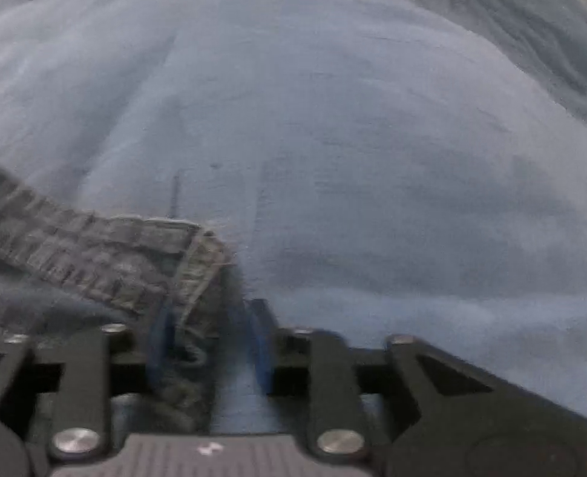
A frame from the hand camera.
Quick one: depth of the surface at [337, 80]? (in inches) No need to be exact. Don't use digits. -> Eleven inches.
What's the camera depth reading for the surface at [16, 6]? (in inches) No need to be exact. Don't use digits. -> Twenty inches.
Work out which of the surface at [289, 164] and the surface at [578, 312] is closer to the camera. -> The surface at [578, 312].
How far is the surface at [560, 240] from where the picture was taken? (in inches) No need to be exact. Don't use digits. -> Eight inches.
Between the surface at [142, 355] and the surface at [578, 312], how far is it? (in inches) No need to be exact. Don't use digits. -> Seven inches.
